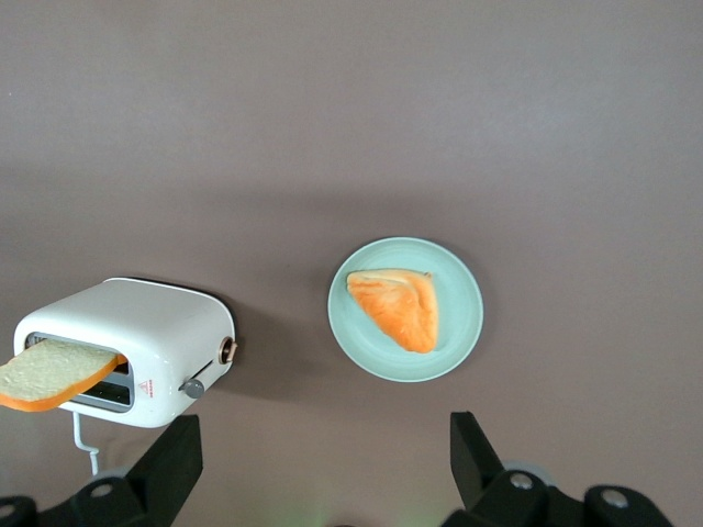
the pale green plate located at (461, 329) camera depth = 21.6 inches
depth at the toaster button located at (192, 389) = 19.5 inches
the point at (57, 294) rearward offset from the cream-white toaster located at (133, 347) = 8.1 inches
